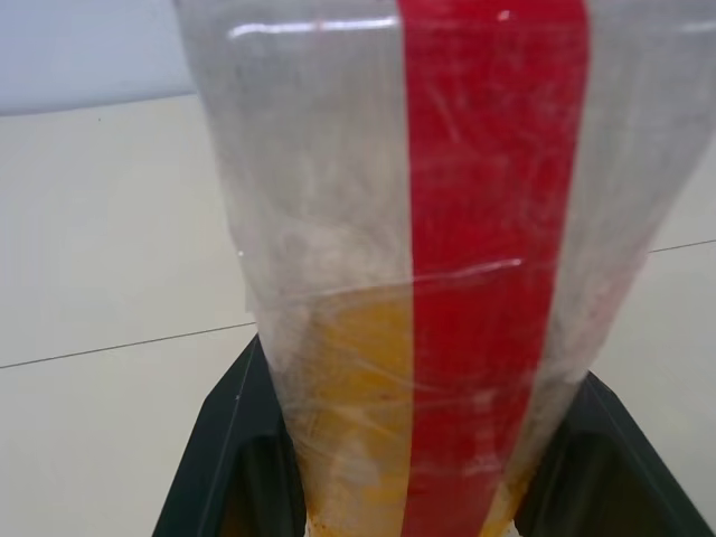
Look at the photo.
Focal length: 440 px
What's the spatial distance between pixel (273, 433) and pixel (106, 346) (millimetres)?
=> 148 millimetres
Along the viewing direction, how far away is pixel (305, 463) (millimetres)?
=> 66 millimetres
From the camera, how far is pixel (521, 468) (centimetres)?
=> 6.6 centimetres
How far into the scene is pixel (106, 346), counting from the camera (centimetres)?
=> 17.7 centimetres
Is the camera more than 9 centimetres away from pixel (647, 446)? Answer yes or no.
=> No
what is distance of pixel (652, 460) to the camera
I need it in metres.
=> 0.062 metres
